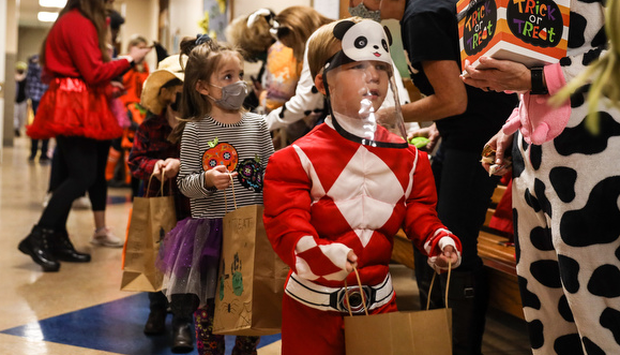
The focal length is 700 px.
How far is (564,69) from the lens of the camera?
54.8 inches

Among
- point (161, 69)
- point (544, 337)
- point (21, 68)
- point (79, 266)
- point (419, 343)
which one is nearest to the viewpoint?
point (419, 343)

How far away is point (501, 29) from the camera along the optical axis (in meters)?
1.39

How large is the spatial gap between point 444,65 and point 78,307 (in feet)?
7.39

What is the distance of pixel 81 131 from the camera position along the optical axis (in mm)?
4162

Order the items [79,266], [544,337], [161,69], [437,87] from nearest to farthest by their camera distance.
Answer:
[544,337], [437,87], [161,69], [79,266]

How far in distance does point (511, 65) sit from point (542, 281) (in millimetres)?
489

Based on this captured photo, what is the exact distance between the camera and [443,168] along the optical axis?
2.18 m

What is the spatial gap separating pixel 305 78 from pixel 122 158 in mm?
5257

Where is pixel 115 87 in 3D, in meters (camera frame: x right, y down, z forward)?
(-1.21, -0.56, 4.43)

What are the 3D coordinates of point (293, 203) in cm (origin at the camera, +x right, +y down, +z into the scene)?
(-3, 6, 152)

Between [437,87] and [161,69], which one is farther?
[161,69]

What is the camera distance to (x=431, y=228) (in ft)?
5.11

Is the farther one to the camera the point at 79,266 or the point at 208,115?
the point at 79,266

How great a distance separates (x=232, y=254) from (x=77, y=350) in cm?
114

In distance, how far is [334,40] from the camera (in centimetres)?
167

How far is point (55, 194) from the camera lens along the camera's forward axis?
418cm

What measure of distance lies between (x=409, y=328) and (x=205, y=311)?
1147 mm

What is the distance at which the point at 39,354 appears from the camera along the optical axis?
2.77 m

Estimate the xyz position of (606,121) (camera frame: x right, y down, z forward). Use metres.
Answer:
(0.59, -0.11, 1.36)

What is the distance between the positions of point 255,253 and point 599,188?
958mm

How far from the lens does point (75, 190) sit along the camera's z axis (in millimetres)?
4197

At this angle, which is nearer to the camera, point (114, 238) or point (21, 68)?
point (114, 238)
